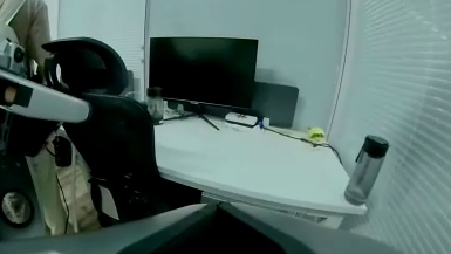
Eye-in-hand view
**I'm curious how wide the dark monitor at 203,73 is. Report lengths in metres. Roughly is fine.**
0.33 metres

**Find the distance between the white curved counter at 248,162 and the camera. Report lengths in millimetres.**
591 millimetres

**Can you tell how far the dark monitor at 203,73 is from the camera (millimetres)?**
906 millimetres

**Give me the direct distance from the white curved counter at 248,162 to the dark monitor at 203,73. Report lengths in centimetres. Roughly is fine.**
53 centimetres

